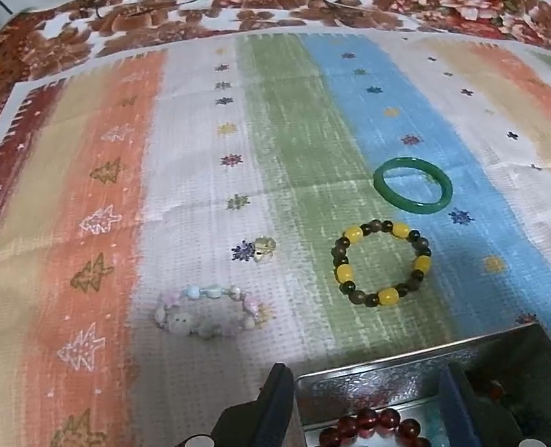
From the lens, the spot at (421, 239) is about 11.6 in away.
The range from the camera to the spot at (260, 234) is 12.4 in.
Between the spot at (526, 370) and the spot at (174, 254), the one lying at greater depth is the spot at (174, 254).
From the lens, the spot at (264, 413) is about 3.5 in away.
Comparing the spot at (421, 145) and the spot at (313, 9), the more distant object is the spot at (313, 9).
